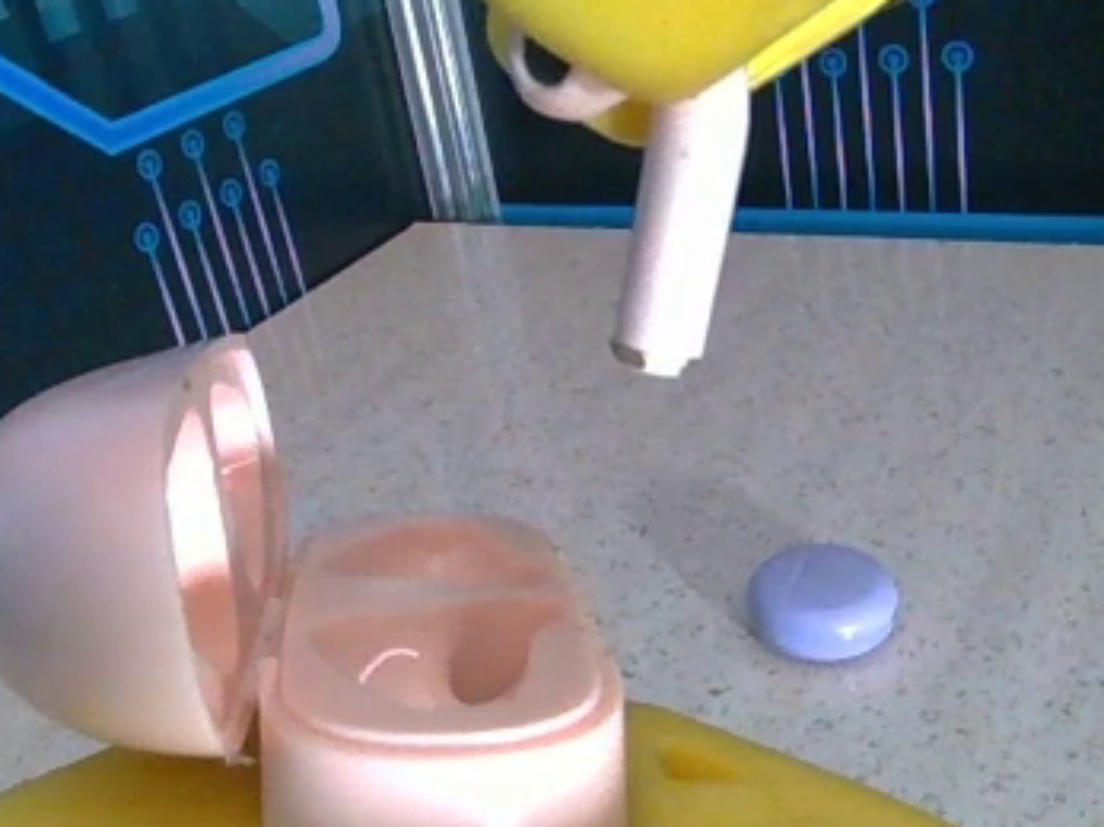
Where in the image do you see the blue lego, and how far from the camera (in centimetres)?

I'd need a view that shows the blue lego, and this one doesn't.

What distance is the pale pink charging case at column 434, row 787 from the camera at? Tell me briefly.

Close to 5.7 centimeters.

Find the small round lilac case. Give the pixel, then the depth in centimetres.

column 822, row 599, 41.0 centimeters

